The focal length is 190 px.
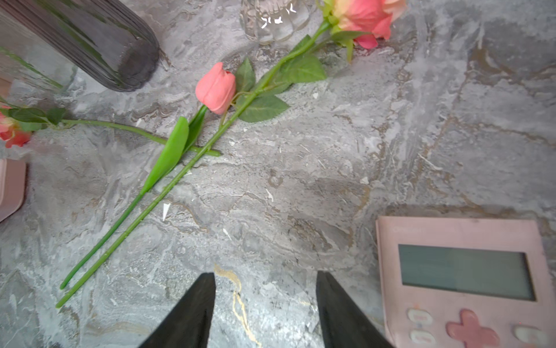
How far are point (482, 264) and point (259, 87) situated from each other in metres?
0.206

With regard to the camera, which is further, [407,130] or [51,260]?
[51,260]

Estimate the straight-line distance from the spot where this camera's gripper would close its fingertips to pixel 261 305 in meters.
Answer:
0.091

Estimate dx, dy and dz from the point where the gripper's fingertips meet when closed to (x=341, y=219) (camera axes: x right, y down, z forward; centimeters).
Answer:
(6.0, -1.4, 6.5)

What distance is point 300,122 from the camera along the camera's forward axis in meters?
0.191

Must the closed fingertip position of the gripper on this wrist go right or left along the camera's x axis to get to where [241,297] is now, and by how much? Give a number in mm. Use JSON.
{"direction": "left", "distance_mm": 23}

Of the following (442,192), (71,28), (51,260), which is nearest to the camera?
(442,192)

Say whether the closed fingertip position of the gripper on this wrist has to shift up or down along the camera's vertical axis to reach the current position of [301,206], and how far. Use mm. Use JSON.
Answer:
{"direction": "up", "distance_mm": 21}

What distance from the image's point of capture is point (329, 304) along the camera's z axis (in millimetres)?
78

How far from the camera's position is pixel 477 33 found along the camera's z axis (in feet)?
0.507

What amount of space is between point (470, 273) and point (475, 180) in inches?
2.34

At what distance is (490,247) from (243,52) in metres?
0.269

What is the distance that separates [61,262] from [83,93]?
0.878 ft

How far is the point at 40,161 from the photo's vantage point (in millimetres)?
351

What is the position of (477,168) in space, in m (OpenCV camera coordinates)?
(0.149, -0.002, 0.137)

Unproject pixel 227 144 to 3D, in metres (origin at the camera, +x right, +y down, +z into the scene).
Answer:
(-0.044, -0.028, 0.216)

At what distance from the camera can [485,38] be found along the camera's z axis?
15.2 centimetres

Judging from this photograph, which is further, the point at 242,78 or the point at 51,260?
the point at 51,260

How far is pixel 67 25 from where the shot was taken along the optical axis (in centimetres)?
21.2

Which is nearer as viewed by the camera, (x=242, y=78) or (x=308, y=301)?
(x=308, y=301)

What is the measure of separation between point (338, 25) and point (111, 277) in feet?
1.138

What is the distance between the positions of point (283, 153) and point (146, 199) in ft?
0.585

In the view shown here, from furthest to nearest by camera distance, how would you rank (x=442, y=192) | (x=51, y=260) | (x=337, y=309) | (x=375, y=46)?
(x=51, y=260)
(x=375, y=46)
(x=442, y=192)
(x=337, y=309)

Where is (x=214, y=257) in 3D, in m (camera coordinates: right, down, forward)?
(-0.052, 0.079, 0.192)

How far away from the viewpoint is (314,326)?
15.0 centimetres

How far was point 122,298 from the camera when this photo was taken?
0.220m

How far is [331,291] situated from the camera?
3.03 inches
